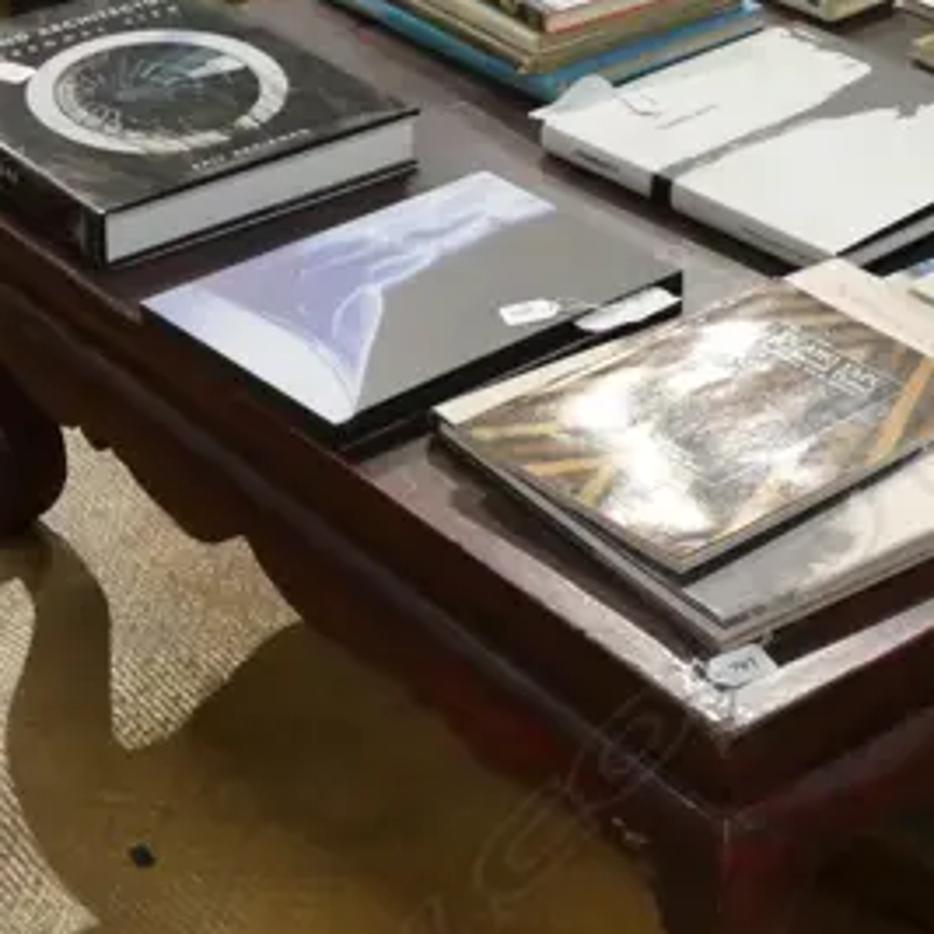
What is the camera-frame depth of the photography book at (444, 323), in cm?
215.6
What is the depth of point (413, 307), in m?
2.142
